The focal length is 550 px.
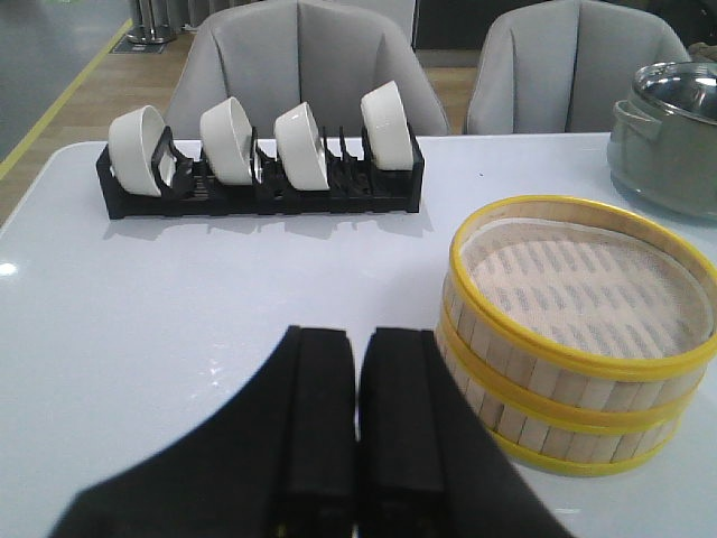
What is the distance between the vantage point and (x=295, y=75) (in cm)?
100.7

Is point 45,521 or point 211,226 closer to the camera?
point 45,521

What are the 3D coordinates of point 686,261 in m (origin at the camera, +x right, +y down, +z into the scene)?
(0.285, 0.015, 0.483)

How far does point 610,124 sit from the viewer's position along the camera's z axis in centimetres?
108.4

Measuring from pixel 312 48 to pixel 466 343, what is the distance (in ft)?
2.356

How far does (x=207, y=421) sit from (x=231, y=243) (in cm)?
61.0

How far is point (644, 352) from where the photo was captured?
418 mm

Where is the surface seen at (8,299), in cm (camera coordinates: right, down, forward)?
(-36.8, 5.8, 58.1)

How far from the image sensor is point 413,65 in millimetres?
966

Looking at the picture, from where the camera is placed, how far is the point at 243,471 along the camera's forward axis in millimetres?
69

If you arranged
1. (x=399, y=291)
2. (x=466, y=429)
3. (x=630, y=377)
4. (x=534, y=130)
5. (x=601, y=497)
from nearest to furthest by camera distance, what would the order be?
(x=466, y=429) → (x=630, y=377) → (x=601, y=497) → (x=399, y=291) → (x=534, y=130)

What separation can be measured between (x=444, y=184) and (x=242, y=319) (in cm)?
37.9

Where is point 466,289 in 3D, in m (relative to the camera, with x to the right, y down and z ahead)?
(0.083, 0.035, 0.426)

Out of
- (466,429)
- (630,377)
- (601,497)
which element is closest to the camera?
(466,429)

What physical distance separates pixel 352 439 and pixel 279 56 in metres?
0.988

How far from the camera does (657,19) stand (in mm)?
1057

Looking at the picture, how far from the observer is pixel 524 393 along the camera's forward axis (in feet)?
1.362

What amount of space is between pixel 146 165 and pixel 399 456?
65.5 centimetres

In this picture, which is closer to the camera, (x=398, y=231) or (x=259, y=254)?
(x=259, y=254)

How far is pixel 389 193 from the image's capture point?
736 millimetres

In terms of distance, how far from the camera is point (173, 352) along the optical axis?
1.749ft

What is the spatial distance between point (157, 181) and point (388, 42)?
19.62 inches
